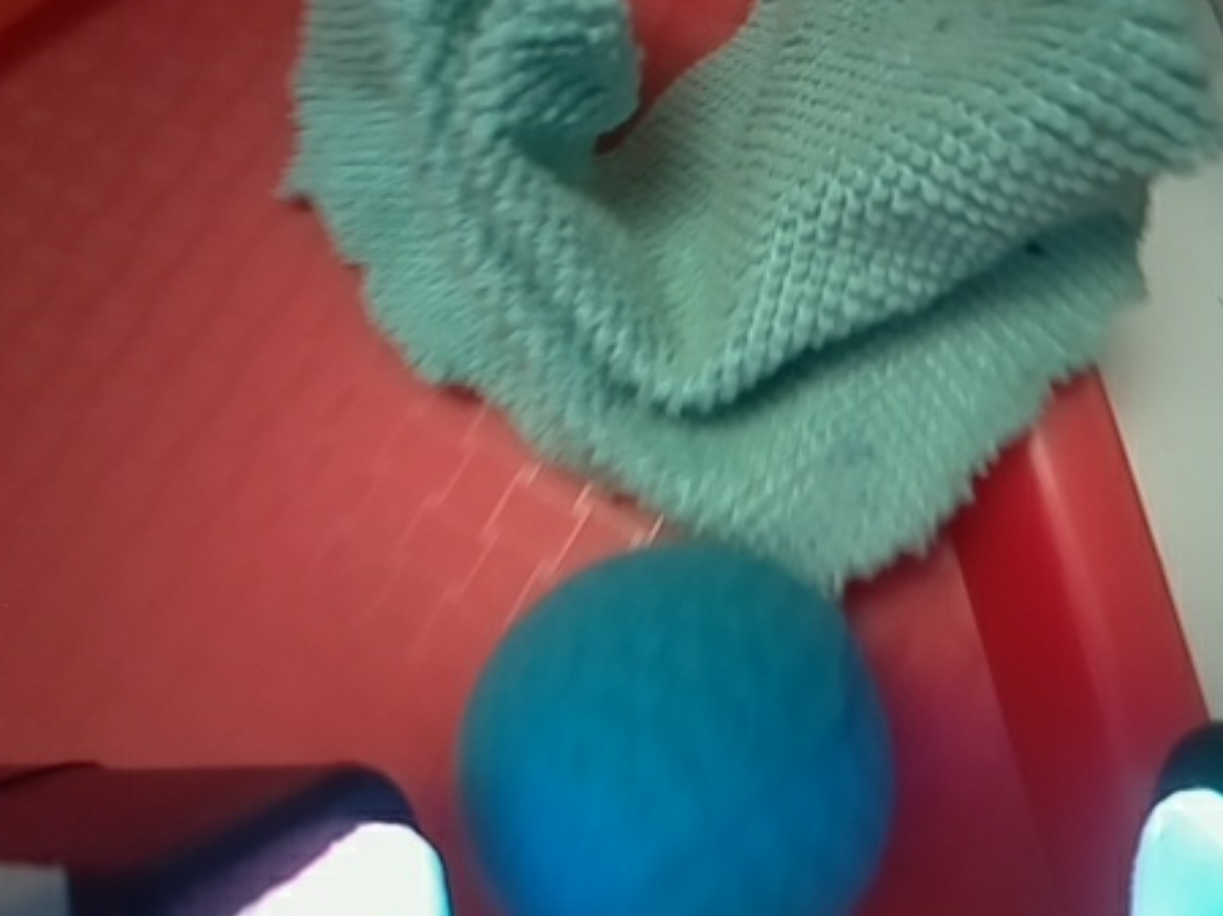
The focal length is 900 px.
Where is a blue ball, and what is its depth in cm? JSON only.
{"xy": [675, 773], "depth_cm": 7.0}
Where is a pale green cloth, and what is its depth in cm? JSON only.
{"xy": [740, 188], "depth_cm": 9.3}
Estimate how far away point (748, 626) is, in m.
0.076
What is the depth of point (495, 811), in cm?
7.5
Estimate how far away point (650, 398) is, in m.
0.090
